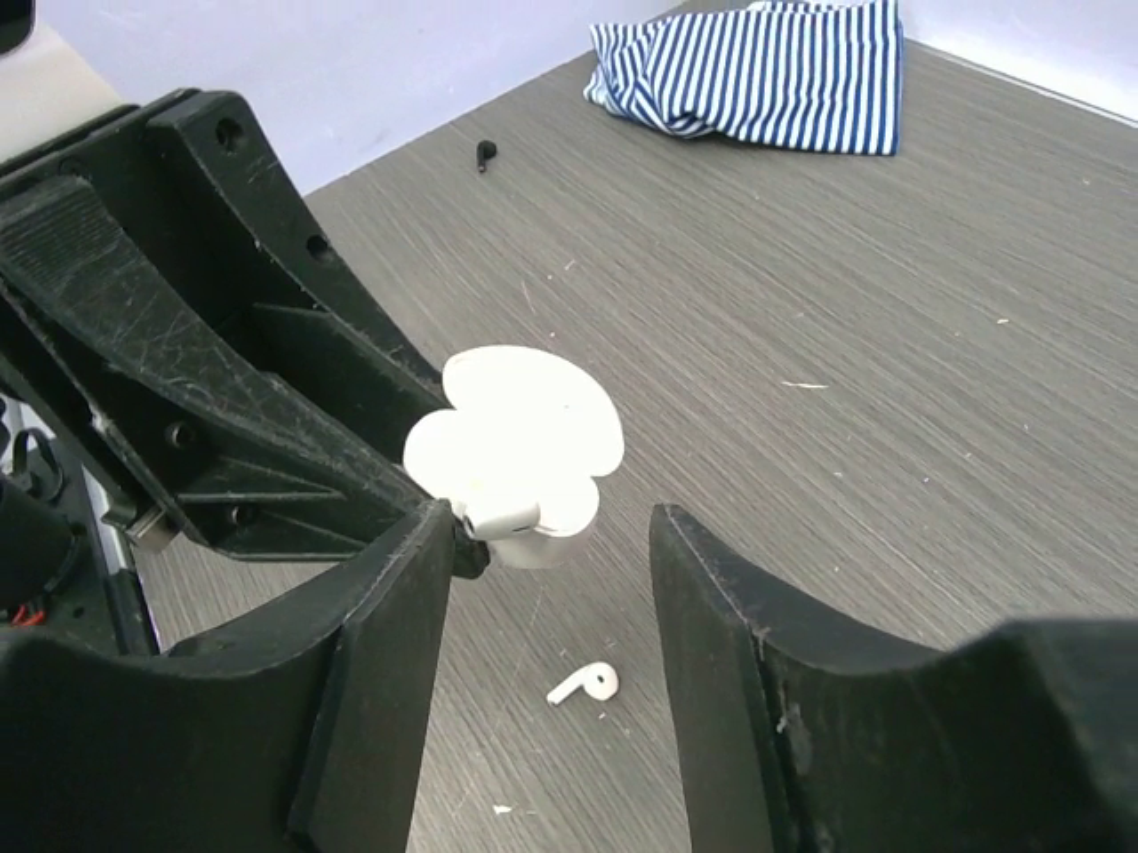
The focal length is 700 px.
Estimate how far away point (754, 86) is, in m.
0.55
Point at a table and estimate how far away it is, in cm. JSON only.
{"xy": [889, 356], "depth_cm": 40.1}
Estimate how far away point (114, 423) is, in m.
0.16
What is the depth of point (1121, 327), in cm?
38.5
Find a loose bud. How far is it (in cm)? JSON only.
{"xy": [584, 683], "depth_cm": 31.9}
